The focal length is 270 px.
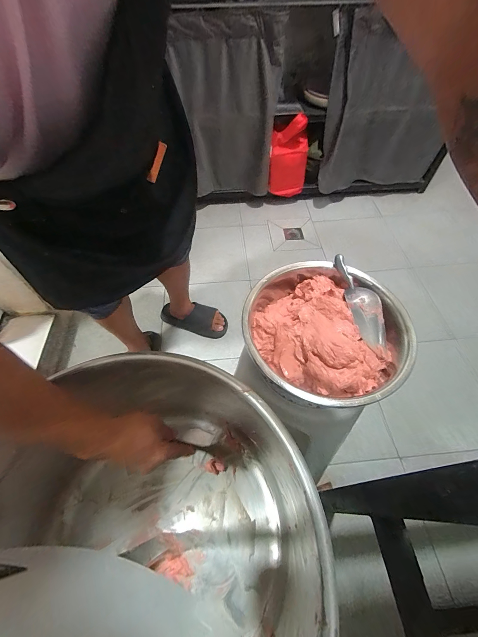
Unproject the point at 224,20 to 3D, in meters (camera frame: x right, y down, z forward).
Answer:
(-0.053, -1.092, 1.000)

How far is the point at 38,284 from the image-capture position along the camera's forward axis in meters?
0.59

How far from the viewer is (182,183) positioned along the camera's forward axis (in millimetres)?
600

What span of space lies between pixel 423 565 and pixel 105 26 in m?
0.70

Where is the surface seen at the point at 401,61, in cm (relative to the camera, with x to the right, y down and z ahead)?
(63.4, -100.4, 106.5)

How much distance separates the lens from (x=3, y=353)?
32.0 centimetres

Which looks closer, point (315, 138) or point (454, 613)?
point (454, 613)

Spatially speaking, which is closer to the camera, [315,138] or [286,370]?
[286,370]

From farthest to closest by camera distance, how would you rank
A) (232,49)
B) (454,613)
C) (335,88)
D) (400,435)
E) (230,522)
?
(335,88) → (232,49) → (400,435) → (230,522) → (454,613)

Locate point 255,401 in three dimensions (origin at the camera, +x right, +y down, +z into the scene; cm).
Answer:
(2.2, 11.4, 37.3)

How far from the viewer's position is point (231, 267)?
133.2 centimetres

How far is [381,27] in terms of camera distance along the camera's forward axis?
1.02m

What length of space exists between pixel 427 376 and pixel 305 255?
0.76 meters

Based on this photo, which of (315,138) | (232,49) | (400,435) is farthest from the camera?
(315,138)

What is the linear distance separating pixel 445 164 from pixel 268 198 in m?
1.03

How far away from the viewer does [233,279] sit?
1287 millimetres

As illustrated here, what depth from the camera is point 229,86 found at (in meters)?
1.17

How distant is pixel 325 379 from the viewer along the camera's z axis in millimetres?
431

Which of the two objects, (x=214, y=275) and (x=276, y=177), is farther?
(x=276, y=177)

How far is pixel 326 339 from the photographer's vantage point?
0.45 m

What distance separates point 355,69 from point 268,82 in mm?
353

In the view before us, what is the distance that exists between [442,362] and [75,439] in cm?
129.6

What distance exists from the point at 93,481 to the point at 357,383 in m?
0.57
